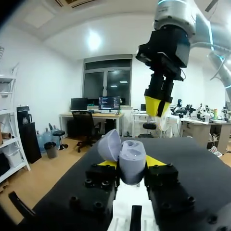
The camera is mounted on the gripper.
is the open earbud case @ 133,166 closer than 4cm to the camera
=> No.
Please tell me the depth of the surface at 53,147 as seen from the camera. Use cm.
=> From the viewpoint of this photo, the surface at 53,147 is 162.0cm away.
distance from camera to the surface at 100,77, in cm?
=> The surface at 100,77 sits 318.3cm from the camera.
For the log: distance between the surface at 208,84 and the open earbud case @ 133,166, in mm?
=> From the surface at 208,84 to the open earbud case @ 133,166 it is 3488mm.
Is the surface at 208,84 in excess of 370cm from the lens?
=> No.
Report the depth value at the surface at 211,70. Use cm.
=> The distance from the camera to the surface at 211,70 is 186.0cm.
